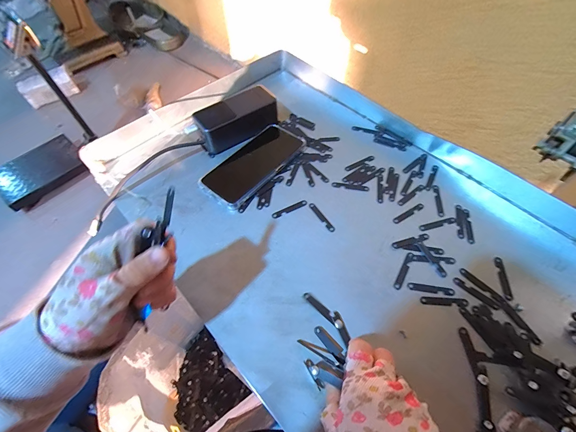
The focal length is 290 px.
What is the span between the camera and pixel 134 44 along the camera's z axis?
2.100 metres

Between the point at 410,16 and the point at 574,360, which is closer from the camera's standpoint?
the point at 574,360

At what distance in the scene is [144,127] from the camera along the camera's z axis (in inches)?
18.45

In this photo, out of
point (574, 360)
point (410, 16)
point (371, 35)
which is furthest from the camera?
point (371, 35)

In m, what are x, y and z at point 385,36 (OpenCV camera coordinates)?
(0.384, -0.704, 1.149)

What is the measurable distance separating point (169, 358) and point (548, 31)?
1269 mm

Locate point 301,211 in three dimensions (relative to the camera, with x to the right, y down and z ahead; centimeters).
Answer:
(1.9, -0.6, 39.7)

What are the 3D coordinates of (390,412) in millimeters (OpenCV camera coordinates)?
(73, 140, 209)

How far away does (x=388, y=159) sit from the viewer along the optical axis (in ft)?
1.457

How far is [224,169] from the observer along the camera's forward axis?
491mm

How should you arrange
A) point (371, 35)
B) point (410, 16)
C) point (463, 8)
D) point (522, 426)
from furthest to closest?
point (371, 35) → point (410, 16) → point (463, 8) → point (522, 426)

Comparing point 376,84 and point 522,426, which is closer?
point 522,426

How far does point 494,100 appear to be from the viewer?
38.84 inches

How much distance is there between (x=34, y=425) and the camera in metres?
0.248

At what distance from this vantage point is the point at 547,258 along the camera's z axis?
35.4 cm

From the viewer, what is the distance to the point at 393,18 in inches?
42.69

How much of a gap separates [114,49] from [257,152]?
2.144 metres

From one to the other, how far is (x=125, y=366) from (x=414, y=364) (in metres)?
0.429

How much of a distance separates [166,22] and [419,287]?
103.57 inches

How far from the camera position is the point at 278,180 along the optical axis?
42.8cm

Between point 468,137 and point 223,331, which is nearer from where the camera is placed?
point 223,331

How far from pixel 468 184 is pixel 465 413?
287 mm

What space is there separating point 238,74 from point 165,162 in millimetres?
217
